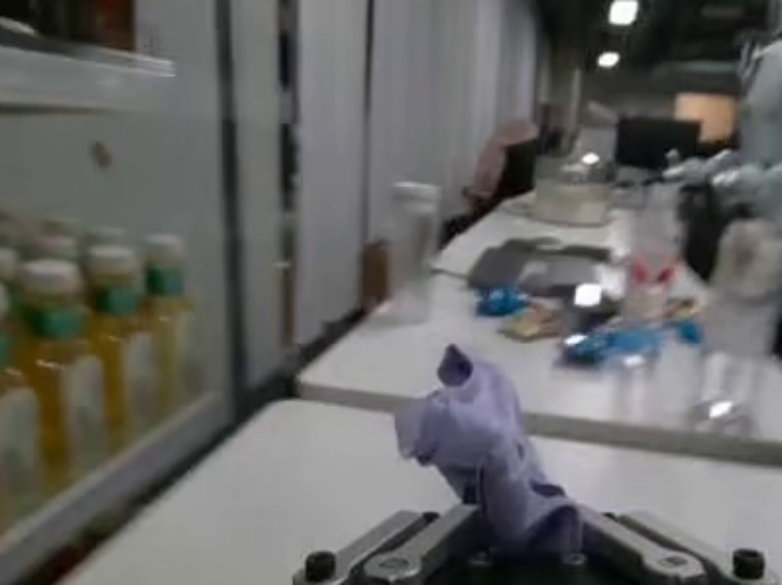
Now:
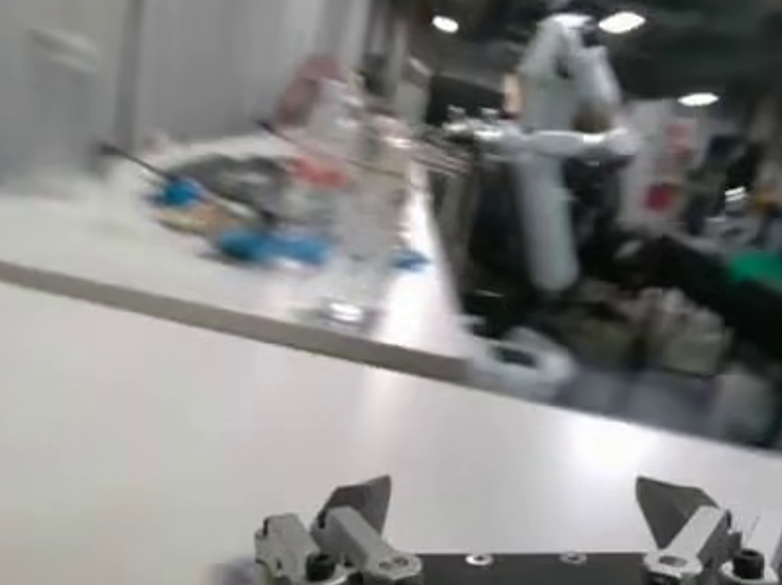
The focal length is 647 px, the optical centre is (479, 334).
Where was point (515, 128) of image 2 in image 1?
[751, 165]
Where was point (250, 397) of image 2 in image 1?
[707, 520]
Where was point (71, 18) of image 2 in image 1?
[321, 142]
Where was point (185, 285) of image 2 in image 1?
[569, 401]
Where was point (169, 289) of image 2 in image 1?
[562, 408]
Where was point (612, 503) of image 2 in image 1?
out of view
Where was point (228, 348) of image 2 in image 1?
[652, 466]
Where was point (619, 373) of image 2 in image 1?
out of view
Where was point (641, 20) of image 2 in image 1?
out of view
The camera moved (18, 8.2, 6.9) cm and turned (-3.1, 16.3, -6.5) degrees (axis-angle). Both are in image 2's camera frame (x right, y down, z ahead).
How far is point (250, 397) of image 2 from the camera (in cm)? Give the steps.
Same point in image 1: (707, 520)
Lens distortion: small
Without the rotation = (707, 520) rotated by (3.1, -16.3, 6.5) degrees = (494, 487)
Parallax in x = 494 − 250 = 244 px
Pixels from centre = 494 − 479 = 15 px
Depth = (focal length × move right − pixels from centre × move ahead) ÷ parallax = (647 × 18 − 15 × 6.9) ÷ 244 = (11646 − 103.5) ÷ 244 = 11542.5 ÷ 244 = 47.3 cm
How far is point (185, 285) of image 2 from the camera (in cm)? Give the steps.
Same point in image 1: (569, 401)
Lens distortion: small
Without the rotation = (569, 401) rotated by (3.1, -16.3, 6.5) degrees = (378, 365)
Parallax in x = 378 − 185 = 193 px
Pixels from centre = 378 − 479 = -101 px
Depth = (focal length × move right − pixels from centre × move ahead) ÷ parallax = (647 × 18 − (-101) × 6.9) ÷ 193 = (11646 − (-696.9)) ÷ 193 = 12342.9 ÷ 193 = 64.0 cm
